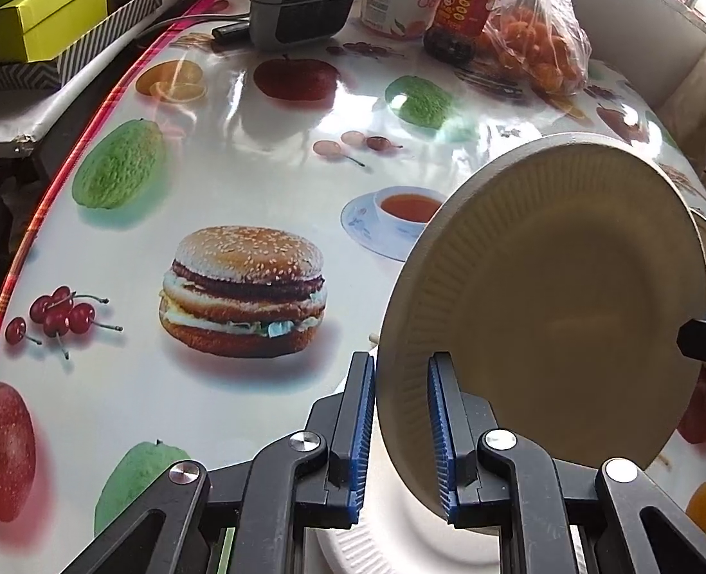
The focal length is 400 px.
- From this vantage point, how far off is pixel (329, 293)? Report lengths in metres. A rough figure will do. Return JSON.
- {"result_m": 0.22}
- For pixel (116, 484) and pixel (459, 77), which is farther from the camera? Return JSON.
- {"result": "pixel (459, 77)"}
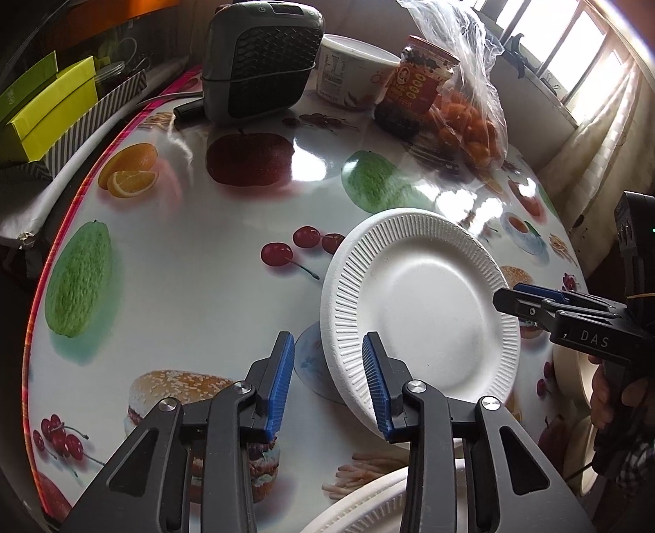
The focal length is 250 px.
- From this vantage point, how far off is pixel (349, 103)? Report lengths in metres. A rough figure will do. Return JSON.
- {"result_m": 0.27}
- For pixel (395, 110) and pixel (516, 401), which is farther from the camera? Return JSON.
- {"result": "pixel (395, 110)"}
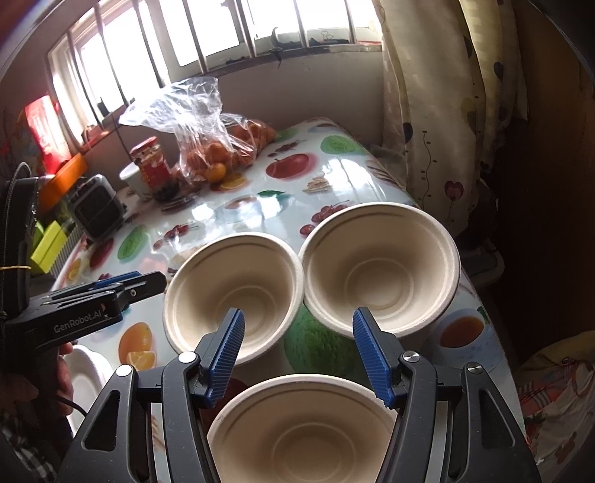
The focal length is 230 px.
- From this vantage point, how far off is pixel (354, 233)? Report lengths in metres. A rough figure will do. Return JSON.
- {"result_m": 0.21}
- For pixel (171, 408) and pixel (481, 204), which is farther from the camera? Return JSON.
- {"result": "pixel (481, 204)"}
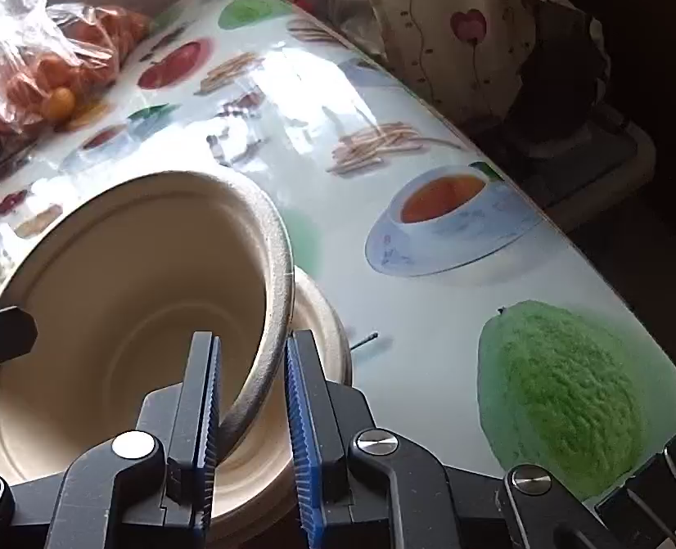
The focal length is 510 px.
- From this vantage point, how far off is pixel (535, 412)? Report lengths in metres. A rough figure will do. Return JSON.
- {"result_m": 0.19}
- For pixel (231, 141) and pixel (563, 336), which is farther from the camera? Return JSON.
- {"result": "pixel (231, 141)"}
